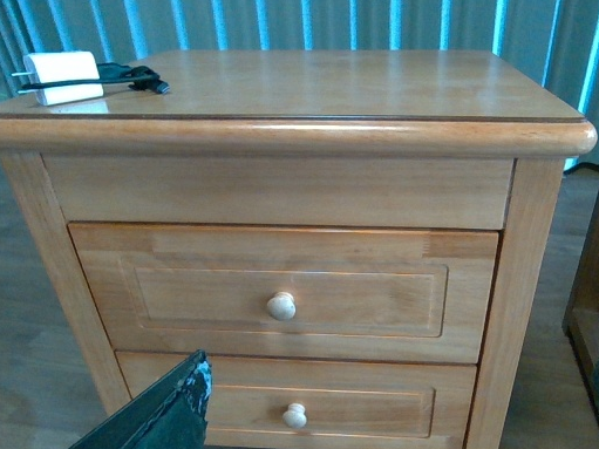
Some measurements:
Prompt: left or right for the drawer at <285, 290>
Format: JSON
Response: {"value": "left"}

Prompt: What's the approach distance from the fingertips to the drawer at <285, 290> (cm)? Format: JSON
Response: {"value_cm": 27.4}

